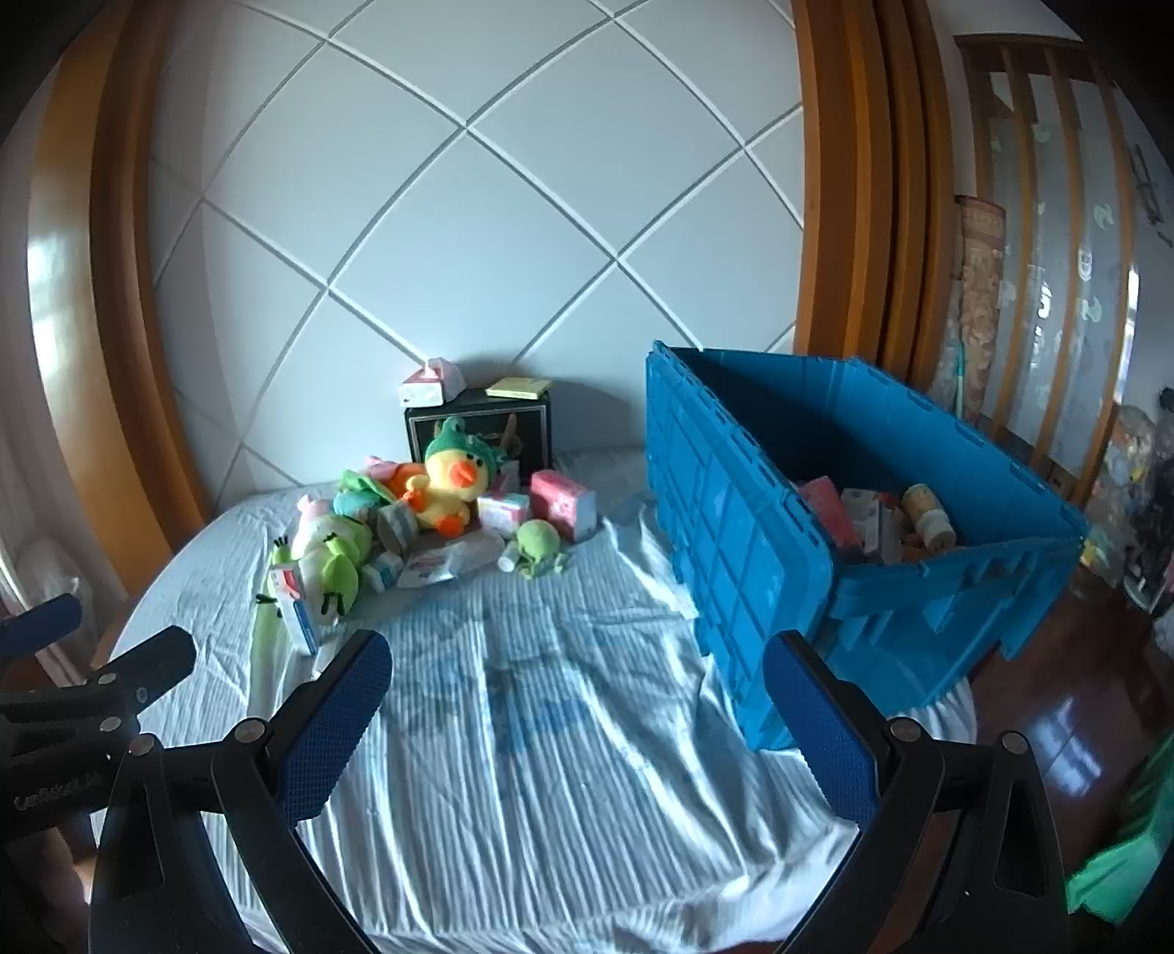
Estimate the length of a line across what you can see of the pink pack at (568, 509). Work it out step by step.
Real span ≈ 13.2 cm
Edges: (530, 486), (597, 527)
Apparent span = √((597 - 530)² + (527 - 486)²) = 79 px
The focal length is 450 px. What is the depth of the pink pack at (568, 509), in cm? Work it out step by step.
Distance = focal length × real span / apparent span = 450 × 13.2 / 79 = 75.2 cm
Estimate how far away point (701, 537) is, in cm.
44.5
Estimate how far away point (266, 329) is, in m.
0.742
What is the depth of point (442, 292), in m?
0.803
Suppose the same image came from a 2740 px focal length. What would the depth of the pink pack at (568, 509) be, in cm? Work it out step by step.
Distance = focal length × real span / apparent span = 2740 × 13.2 / 79 = 457.8 cm
